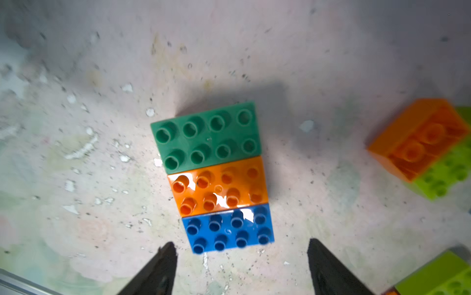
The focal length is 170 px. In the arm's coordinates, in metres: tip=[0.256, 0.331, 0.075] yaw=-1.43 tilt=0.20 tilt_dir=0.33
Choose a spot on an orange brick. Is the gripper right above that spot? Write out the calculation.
Orange brick: pixel (229, 185)
Spot straight below the gripper: (239, 223)
Offset right in the image ≈ -0.007 m
Offset up in the image ≈ 0.025 m
Image right, in the arm's axes = (cos(yaw), sin(yaw)) = (cos(-1.43), sin(-1.43)) = (0.140, -0.990)
Image up, in the arm's axes = (-sin(yaw), cos(yaw)) = (0.990, 0.140)
Move = offset right × image right + offset up × image up = -0.007 × (0.140, -0.990) + 0.025 × (0.990, 0.140) = (0.024, 0.010) m
Target = tip + move = (0.256, 0.331) + (0.024, 0.010) = (0.280, 0.341) m
Length of the move = √(0.024² + 0.010²) = 0.026 m
Lined up (within 0.02 m)? 0.026 ≥ 0.02, so no
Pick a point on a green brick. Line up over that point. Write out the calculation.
Green brick: pixel (211, 137)
Spot straight below the gripper: (239, 223)
Offset right in the image ≈ -0.017 m
Offset up in the image ≈ 0.055 m
Image right, in the arm's axes = (cos(yaw), sin(yaw)) = (cos(-1.43), sin(-1.43)) = (0.140, -0.990)
Image up, in the arm's axes = (-sin(yaw), cos(yaw)) = (0.990, 0.140)
Move = offset right × image right + offset up × image up = -0.017 × (0.140, -0.990) + 0.055 × (0.990, 0.140) = (0.052, 0.025) m
Target = tip + move = (0.256, 0.331) + (0.052, 0.025) = (0.308, 0.356) m
Length of the move = √(0.052² + 0.025²) = 0.058 m
Lined up before moving (within 0.02 m)? 0.058 ≥ 0.02, so no
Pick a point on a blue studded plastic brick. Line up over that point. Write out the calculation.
Blue studded plastic brick: pixel (239, 228)
Spot straight below the gripper: (239, 223)
Offset right in the image ≈ 0.000 m
Offset up in the image ≈ -0.003 m
Image right, in the arm's axes = (cos(yaw), sin(yaw)) = (cos(-1.43), sin(-1.43)) = (0.140, -0.990)
Image up, in the arm's axes = (-sin(yaw), cos(yaw)) = (0.990, 0.140)
Move = offset right × image right + offset up × image up = 0.000 × (0.140, -0.990) + (-0.003) × (0.990, 0.140) = (-0.003, 0.000) m
Target = tip + move = (0.256, 0.331) + (-0.003, 0.000) = (0.253, 0.331) m
Length of the move = √((-0.003)² + 0.000²) = 0.003 m
Lined up before moving (within 0.02 m)? 0.003 < 0.02, so yes
